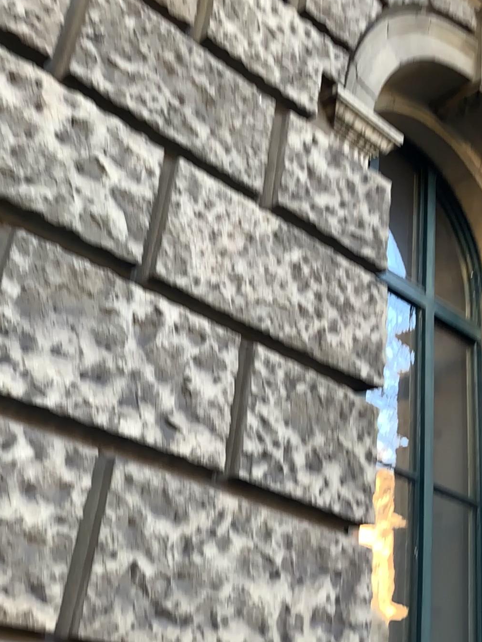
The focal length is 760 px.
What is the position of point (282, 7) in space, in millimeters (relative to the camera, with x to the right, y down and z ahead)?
(177, -1332, 3166)

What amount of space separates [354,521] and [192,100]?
61.7 inches

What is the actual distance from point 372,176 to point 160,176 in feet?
4.12

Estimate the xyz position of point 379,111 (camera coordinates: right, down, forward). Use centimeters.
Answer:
(77, -116, 417)

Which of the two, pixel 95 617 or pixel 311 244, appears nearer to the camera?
pixel 95 617

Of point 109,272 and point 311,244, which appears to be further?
point 311,244

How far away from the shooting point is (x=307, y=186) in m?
2.93

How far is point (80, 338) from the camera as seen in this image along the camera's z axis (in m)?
2.13

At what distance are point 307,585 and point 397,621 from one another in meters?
1.33

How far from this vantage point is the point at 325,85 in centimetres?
322

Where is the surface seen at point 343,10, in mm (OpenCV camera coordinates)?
(481, -1452, 3496)

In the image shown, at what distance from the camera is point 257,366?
255cm

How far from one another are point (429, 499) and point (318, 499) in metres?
2.08

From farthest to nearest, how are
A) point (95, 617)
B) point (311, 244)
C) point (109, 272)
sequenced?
point (311, 244), point (109, 272), point (95, 617)

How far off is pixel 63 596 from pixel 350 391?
1.32 m

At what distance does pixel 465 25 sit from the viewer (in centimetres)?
436

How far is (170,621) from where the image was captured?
210 centimetres

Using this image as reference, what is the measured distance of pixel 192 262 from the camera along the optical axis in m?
2.46

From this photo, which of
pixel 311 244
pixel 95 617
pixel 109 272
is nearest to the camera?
pixel 95 617

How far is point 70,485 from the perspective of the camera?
6.53ft

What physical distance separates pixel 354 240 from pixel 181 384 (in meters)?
1.10

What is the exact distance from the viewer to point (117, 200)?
230cm
